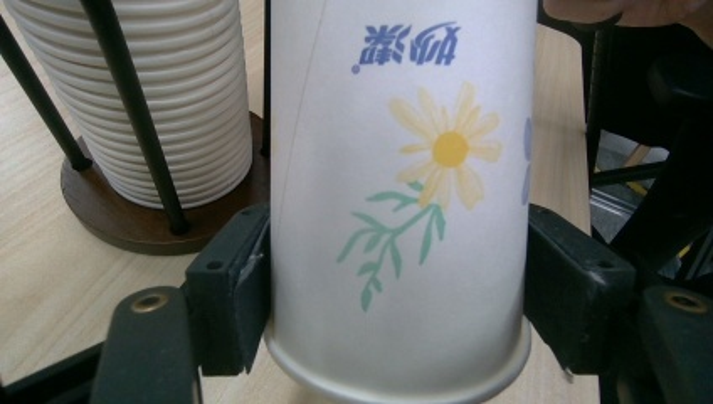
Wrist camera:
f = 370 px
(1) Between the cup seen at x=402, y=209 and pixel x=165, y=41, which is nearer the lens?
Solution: Closer: the cup seen at x=402, y=209
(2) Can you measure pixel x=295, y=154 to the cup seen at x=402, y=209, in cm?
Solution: It's about 2.0 centimetres.
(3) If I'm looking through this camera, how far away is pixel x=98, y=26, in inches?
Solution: Roughly 3.6 inches.
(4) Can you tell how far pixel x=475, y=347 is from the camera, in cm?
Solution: I'd estimate 6.0 centimetres.
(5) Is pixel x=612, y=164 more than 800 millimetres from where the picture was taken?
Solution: Yes
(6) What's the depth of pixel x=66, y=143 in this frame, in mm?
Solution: Close to 167 millimetres.
